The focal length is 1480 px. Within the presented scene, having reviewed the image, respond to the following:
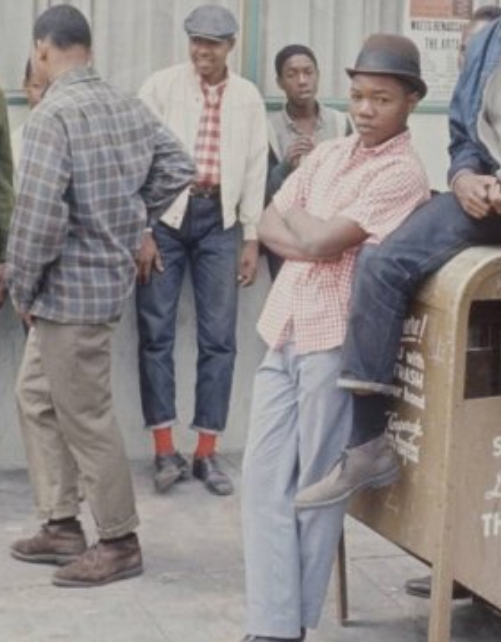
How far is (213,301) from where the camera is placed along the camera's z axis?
6591 mm

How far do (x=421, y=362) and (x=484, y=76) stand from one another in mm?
882

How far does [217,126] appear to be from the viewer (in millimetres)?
6510

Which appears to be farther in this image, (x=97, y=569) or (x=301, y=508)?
(x=97, y=569)

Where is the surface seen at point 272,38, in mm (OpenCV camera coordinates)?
(106, -1339, 7026)

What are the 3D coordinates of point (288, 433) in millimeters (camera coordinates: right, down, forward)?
(116, 341, 4494)

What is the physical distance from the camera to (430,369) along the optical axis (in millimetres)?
4291

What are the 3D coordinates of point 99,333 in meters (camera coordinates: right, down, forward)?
(-0.54, 0.04, 5.25)

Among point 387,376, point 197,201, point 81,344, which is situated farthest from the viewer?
point 197,201

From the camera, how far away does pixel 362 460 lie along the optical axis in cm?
435

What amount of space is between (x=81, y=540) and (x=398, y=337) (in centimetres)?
184

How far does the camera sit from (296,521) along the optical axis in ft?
14.7

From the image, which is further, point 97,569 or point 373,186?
point 97,569

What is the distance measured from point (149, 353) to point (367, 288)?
8.06 ft

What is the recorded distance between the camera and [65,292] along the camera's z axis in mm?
5158

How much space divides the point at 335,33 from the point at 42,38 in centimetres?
230

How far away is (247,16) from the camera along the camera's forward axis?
6.94 meters

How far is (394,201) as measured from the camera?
4357 millimetres

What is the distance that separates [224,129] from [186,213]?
407mm

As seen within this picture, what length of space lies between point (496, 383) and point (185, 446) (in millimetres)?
2620

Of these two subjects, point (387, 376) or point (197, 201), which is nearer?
point (387, 376)

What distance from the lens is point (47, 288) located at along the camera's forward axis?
204 inches

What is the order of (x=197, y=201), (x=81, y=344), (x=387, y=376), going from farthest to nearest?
(x=197, y=201) → (x=81, y=344) → (x=387, y=376)
